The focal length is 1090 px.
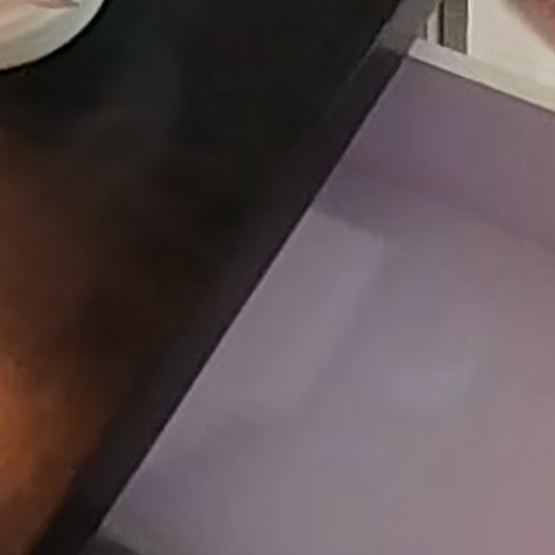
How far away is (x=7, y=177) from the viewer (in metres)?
0.529

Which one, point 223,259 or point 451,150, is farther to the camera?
point 451,150

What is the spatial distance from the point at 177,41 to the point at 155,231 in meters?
0.102

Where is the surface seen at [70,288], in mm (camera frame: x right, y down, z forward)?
(-96, 5, 512)

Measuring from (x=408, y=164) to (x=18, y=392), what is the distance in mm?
372

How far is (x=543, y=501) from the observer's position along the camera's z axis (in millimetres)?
698

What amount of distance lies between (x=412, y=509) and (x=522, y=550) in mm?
75

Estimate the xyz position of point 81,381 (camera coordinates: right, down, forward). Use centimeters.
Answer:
(-8.8, 4.7, 49.8)

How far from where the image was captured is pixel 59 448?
487 millimetres

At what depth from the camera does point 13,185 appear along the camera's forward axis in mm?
528

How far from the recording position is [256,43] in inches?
22.40

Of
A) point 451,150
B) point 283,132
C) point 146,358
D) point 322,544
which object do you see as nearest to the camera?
point 146,358

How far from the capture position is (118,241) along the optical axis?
1.724 feet

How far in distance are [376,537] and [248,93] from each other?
303 millimetres

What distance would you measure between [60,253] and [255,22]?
6.32 inches

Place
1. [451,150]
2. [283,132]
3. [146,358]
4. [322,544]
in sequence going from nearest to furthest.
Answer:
[146,358]
[283,132]
[322,544]
[451,150]

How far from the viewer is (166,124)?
0.550 meters

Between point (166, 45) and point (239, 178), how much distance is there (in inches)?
3.07

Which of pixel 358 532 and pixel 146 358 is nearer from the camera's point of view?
pixel 146 358

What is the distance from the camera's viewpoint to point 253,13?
1.877 ft

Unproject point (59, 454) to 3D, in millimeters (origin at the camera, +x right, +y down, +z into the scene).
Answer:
(-96, 78, 487)

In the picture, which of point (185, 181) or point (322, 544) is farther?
point (322, 544)

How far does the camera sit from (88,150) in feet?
1.760
